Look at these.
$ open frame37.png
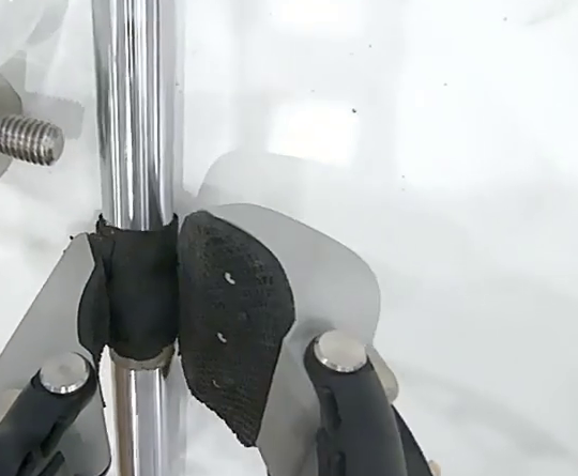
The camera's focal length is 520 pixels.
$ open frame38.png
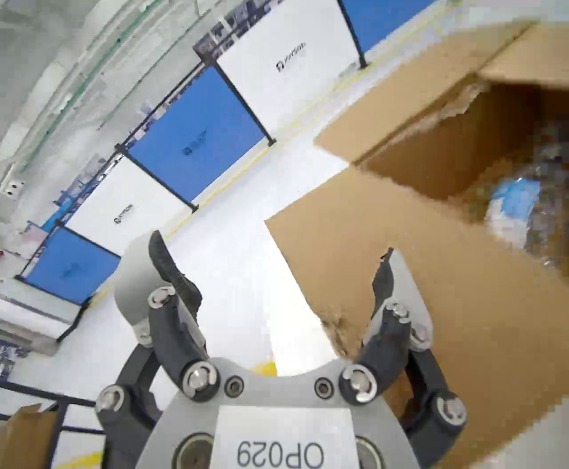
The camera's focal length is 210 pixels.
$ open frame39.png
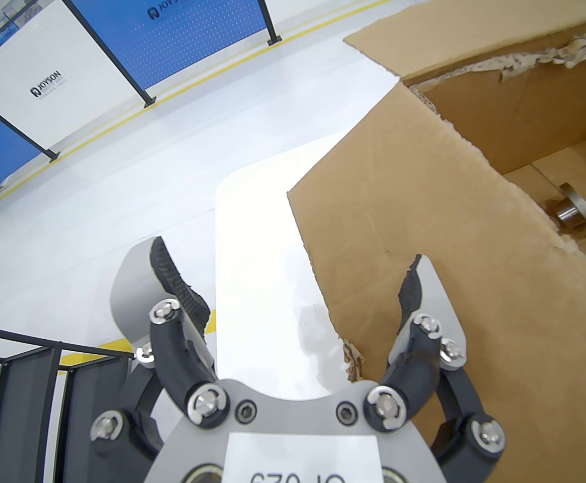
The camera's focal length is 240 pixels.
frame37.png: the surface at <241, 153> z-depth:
10.4 centimeters.
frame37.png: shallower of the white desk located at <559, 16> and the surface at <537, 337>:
The white desk located at <559, 16>.
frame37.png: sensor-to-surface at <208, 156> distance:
10.4 centimeters.
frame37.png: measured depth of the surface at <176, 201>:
10.7 centimeters.
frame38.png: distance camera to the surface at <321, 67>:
241.5 centimeters.
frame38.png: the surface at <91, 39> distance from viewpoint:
282.8 centimeters.
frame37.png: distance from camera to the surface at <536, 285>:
11.0 centimeters.
